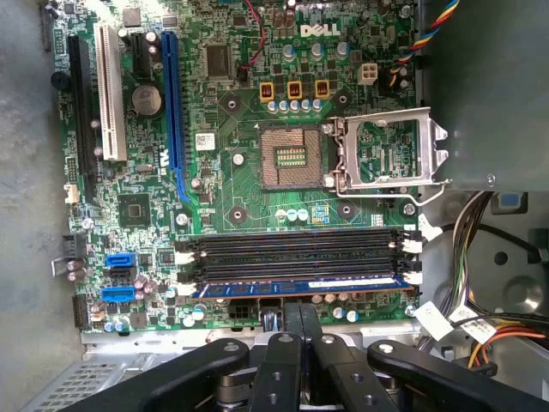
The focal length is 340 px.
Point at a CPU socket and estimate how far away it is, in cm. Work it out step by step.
Pixel: (290, 160)
Edges: (289, 128), (292, 188)
Span in the image = sqrt((292 - 289)^2 + (188 - 128)^2) = 60 px
Real span ≈ 4.1 cm
Distance from the camera = focal length * real span / span in the image = 340 * 4.1 / 60 = 23.2 cm
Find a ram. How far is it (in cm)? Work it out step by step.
Pixel: (301, 285)
Edges: (194, 292), (406, 282)
Span in the image = sqrt((406 - 194)^2 + (292 - 282)^2) = 212 px
Real span ≈ 13.6 cm
Distance from the camera = focal length * real span / span in the image = 340 * 13.6 / 212 = 21.8 cm
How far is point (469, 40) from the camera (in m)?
0.179
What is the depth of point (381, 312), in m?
0.241
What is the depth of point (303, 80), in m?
0.228
